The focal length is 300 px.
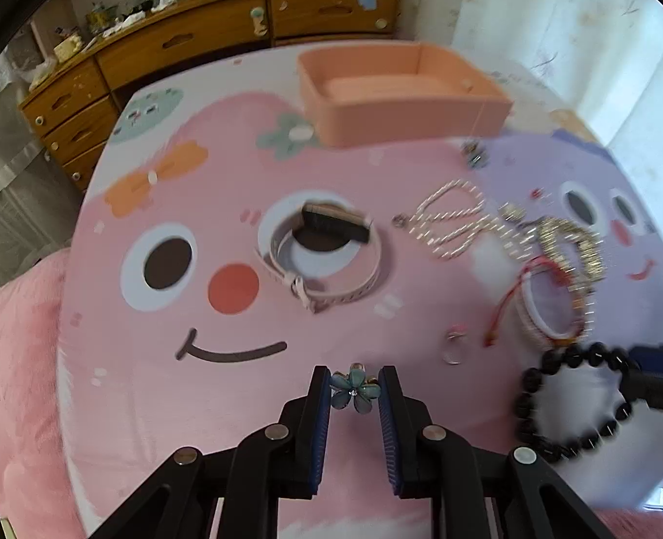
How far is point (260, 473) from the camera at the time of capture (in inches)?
2.43

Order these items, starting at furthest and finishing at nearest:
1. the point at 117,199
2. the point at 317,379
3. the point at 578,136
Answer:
the point at 578,136 > the point at 117,199 > the point at 317,379

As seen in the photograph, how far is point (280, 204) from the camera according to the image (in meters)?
0.207

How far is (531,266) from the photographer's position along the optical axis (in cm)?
17.7

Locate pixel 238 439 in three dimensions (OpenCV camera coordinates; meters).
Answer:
(-0.052, 0.091, 0.139)

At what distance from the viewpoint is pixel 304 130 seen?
0.805ft

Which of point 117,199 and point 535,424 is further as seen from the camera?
point 117,199

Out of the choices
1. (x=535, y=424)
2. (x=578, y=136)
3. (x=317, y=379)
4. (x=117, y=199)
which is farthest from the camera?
(x=578, y=136)

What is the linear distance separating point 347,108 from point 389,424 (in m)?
0.200

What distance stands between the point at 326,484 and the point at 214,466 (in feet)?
0.290

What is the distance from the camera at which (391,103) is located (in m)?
0.199

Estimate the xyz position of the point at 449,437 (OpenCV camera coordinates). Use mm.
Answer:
(34, 47, 71)

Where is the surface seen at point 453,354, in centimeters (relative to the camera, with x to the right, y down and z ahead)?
(7.0, 4.8, 15.7)

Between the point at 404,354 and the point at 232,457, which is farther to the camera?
the point at 404,354

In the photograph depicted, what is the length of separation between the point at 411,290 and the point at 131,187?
257 mm

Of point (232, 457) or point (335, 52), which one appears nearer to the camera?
point (232, 457)

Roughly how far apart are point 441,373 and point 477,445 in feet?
0.163

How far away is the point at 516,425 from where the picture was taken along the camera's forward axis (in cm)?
13.5

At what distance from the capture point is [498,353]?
0.156 m

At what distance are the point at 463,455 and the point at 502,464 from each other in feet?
0.046

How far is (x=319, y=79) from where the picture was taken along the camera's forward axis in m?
0.279

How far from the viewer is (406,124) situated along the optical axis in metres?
0.221

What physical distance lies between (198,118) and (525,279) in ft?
1.100
